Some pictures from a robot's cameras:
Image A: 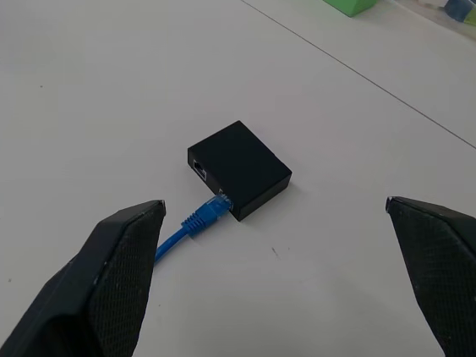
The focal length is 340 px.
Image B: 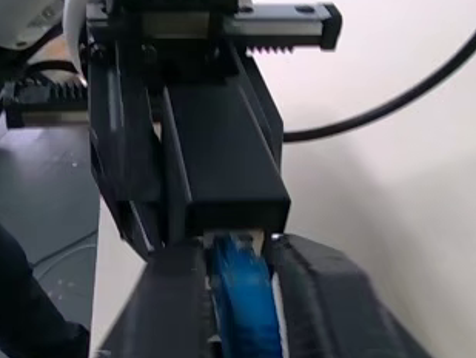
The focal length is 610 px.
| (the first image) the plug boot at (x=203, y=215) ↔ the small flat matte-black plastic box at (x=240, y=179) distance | 29 millimetres. |
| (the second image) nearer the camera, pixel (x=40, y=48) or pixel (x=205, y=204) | Pixel (x=205, y=204). |
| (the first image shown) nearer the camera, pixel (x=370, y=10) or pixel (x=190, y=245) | Pixel (x=190, y=245). |
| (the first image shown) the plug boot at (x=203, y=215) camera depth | 186 millimetres. |
